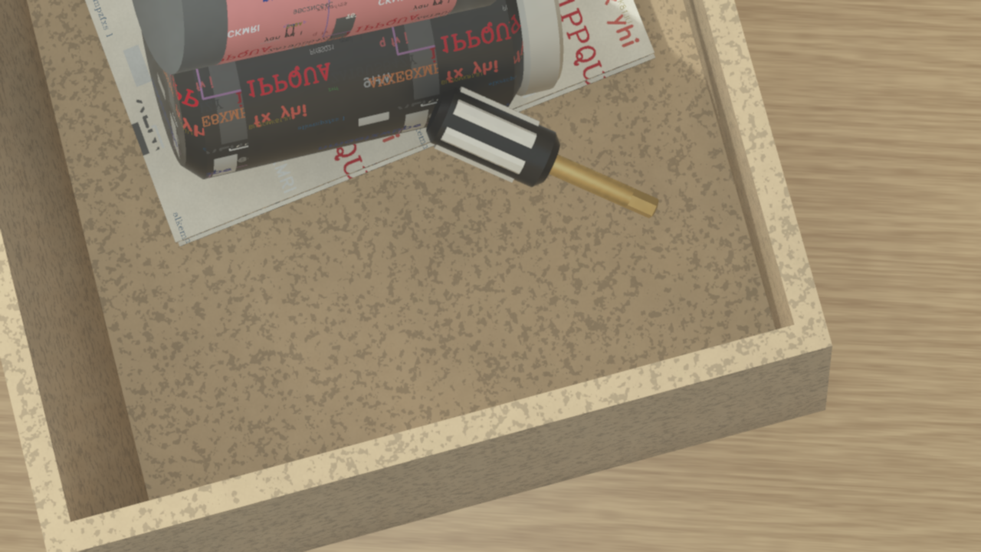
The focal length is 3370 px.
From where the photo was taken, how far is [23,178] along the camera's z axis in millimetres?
1172

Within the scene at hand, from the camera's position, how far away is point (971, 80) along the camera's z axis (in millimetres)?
1255

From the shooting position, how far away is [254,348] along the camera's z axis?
125.9 centimetres

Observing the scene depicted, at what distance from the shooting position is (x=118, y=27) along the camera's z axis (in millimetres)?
1273

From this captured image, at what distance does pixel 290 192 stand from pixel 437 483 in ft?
0.513

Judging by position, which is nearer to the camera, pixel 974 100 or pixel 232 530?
pixel 232 530

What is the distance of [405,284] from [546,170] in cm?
10.0

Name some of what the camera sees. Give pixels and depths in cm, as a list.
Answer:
- screwdriver (517, 148): 117.8 cm

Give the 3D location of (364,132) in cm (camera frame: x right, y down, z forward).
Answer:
(-4.5, -5.1, 119.7)

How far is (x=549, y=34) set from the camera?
119.3cm

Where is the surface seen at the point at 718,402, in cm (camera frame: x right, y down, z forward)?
(7.7, 4.3, 113.8)

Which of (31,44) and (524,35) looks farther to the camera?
(31,44)

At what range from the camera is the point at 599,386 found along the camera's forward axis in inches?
42.40

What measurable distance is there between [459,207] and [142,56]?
133mm

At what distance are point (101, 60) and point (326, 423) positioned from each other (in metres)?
0.165

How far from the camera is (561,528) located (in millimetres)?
1241

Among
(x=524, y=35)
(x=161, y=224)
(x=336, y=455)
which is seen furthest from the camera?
(x=161, y=224)

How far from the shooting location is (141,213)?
1271 mm
